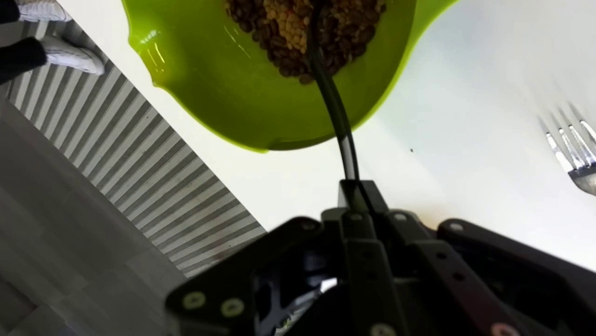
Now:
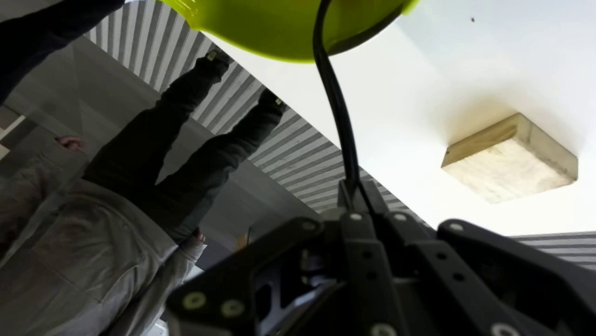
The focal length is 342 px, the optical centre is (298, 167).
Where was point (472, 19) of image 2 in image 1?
[411, 150]
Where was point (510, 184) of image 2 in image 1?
hidden
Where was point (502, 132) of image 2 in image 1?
hidden
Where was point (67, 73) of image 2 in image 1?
out of view
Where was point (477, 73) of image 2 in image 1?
[416, 194]
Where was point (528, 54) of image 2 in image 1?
[454, 183]
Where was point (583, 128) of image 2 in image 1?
hidden
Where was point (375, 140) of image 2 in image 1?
hidden
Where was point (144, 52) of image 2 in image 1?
[84, 136]
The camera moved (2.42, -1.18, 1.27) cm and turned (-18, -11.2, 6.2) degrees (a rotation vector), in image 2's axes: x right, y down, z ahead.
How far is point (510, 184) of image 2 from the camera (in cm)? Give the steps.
In image 1: hidden, so can't triangulate
Depth ~ 29.9 cm
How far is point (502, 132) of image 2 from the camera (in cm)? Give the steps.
In image 1: hidden, so can't triangulate
Depth ~ 27.4 cm
